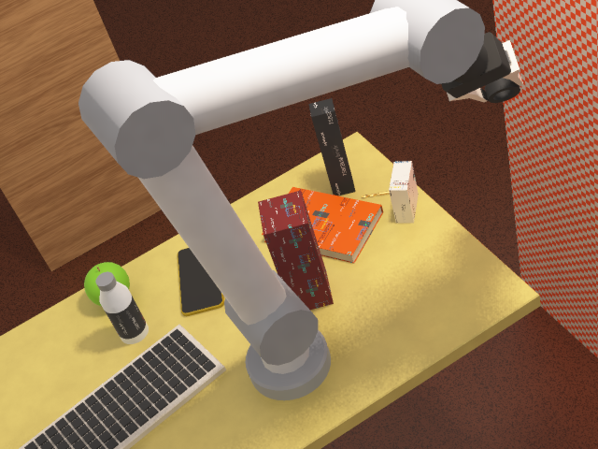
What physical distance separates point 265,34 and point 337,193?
1894 millimetres

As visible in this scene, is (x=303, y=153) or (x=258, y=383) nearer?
(x=258, y=383)

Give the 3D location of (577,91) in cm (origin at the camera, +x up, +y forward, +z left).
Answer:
(24.3, 180.3, -50.8)

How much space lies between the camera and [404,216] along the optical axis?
1.69 metres

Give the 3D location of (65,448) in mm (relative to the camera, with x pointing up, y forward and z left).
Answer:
(-343, 1515, 357)

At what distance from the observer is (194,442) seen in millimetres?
1489

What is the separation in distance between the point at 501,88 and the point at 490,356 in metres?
1.10

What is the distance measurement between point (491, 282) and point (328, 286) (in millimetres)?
260

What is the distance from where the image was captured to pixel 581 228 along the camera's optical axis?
81.26 inches

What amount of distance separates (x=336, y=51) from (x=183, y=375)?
25.03 inches

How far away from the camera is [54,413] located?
158.8 cm

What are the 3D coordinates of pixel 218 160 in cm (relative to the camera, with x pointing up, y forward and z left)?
(20.3, 313.2, 25.6)

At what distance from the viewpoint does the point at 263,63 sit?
1145 mm

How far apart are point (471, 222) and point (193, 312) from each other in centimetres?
124.2

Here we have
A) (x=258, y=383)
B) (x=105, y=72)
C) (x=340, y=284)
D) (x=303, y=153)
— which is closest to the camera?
(x=105, y=72)

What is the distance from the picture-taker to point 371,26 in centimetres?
117.8

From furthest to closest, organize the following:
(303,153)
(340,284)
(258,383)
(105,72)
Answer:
1. (303,153)
2. (340,284)
3. (258,383)
4. (105,72)

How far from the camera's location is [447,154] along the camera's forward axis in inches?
114.75

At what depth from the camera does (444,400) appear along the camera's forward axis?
2.34 metres

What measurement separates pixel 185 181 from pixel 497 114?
6.450 feet

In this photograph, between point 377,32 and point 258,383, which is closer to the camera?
point 377,32

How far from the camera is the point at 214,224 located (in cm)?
124.6

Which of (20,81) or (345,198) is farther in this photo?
(20,81)
